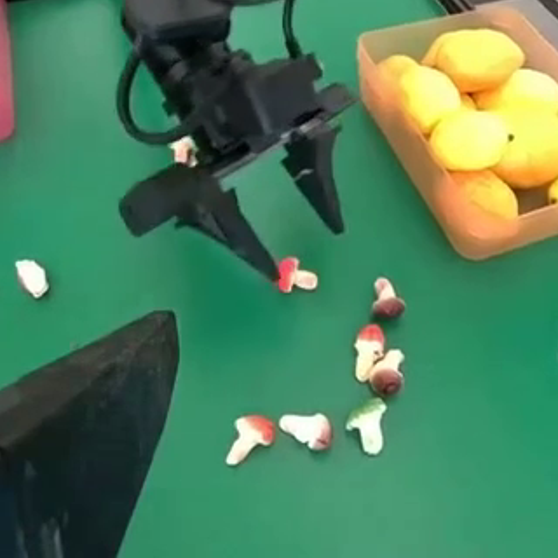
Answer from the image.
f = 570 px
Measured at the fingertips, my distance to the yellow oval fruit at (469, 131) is 39cm.
